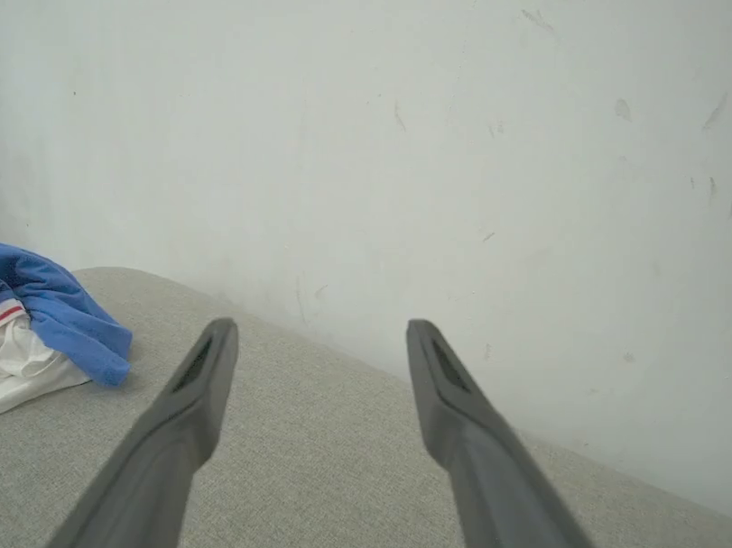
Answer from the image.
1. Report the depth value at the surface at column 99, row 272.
It's roughly 0.559 m from the lens.
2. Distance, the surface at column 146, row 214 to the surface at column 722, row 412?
About 0.792 m.
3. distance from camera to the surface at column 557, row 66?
It's roughly 0.382 m from the lens.
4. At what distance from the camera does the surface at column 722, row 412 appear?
Around 0.398 m.
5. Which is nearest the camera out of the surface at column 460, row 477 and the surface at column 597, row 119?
The surface at column 460, row 477 is the nearer one.
